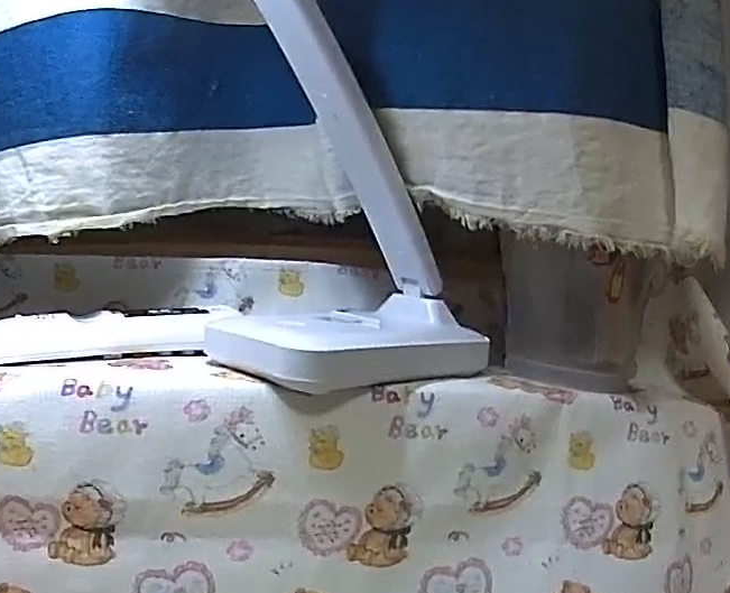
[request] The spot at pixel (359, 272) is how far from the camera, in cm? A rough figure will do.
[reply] 42
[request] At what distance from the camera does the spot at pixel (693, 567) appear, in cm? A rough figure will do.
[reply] 33
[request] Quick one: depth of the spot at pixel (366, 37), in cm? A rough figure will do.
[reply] 31
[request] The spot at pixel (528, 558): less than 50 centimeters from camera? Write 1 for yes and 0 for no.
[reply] 1
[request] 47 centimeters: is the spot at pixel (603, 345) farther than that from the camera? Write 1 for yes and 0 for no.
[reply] 0
